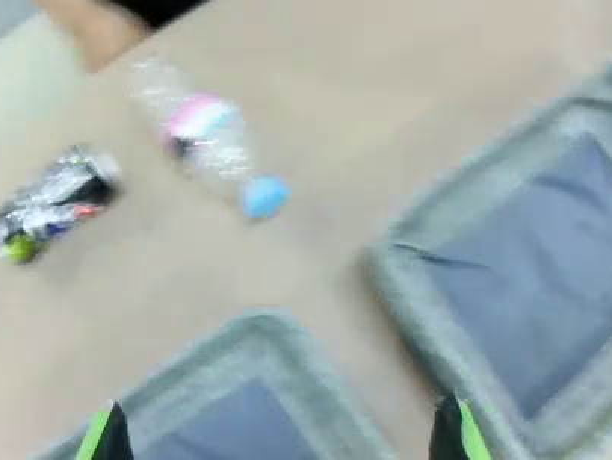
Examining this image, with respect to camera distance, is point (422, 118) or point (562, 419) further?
point (422, 118)

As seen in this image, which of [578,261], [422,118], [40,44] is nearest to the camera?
[578,261]

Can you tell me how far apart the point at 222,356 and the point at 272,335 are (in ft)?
0.14

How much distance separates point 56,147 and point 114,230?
106mm

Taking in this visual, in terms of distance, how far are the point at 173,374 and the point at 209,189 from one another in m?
0.16

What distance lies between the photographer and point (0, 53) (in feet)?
5.10

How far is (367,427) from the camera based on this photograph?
1.022 ft

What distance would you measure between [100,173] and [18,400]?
202mm

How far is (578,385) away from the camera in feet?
1.29

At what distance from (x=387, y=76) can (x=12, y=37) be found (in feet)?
5.22

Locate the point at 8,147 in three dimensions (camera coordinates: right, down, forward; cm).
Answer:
(-28.0, -8.3, 46.6)

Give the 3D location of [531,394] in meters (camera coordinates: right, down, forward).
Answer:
(0.179, 0.124, 0.393)

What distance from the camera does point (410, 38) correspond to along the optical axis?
0.49 metres

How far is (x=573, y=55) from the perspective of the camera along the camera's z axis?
48.1 cm

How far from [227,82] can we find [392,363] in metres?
0.28

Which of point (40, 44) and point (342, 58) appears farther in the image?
point (40, 44)

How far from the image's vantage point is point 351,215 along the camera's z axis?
0.44 metres

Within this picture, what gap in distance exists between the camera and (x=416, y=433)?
0.39m

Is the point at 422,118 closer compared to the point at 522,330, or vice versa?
the point at 522,330

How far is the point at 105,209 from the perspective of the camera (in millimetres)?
445

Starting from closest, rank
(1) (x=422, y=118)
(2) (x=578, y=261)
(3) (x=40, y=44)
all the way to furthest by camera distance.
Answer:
1. (2) (x=578, y=261)
2. (1) (x=422, y=118)
3. (3) (x=40, y=44)

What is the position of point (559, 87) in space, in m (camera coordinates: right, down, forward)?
(0.240, -0.136, 0.471)

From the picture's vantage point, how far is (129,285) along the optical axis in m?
0.43
